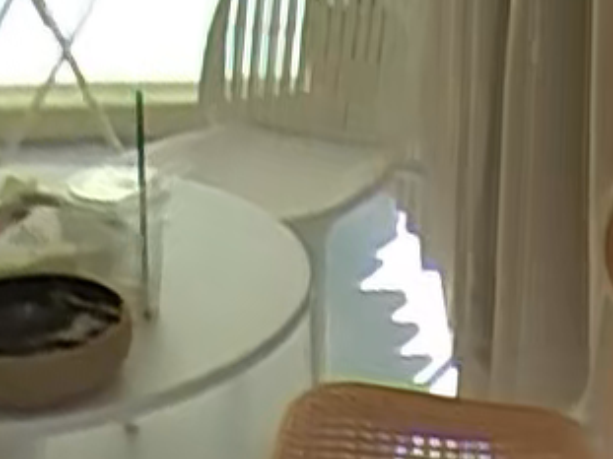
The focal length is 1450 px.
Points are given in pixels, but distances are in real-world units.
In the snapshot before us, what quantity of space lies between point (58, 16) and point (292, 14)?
38.3cm

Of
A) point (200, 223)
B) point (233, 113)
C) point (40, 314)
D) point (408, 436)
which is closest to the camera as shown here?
point (40, 314)

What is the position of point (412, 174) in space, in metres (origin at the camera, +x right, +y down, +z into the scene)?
(0.152, -0.079, 2.074)

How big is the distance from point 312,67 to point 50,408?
4.551ft

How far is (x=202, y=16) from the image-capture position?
2.218 metres

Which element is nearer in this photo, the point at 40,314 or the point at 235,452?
the point at 40,314

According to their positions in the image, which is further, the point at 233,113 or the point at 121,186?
the point at 233,113

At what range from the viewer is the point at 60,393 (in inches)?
41.68

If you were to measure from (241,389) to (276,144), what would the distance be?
404 mm

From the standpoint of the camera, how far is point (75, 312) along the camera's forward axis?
112.2 centimetres

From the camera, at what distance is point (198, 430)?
5.565 ft

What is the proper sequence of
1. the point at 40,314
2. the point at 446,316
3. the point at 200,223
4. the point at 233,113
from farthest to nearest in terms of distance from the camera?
the point at 446,316 → the point at 233,113 → the point at 200,223 → the point at 40,314

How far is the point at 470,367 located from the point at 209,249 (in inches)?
21.07

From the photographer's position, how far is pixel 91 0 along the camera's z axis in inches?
89.28

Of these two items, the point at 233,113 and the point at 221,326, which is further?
the point at 233,113

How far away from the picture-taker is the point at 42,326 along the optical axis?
112.3 cm

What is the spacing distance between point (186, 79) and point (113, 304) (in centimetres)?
119.6

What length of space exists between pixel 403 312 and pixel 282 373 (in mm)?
746

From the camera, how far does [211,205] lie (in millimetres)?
1300

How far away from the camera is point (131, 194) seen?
1160 millimetres

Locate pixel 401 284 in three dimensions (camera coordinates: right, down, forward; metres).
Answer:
(0.149, 0.087, 2.278)

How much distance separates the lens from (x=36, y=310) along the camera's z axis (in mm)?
1129

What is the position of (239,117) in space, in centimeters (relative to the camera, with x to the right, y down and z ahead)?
(-9.0, -15.1, 196.6)
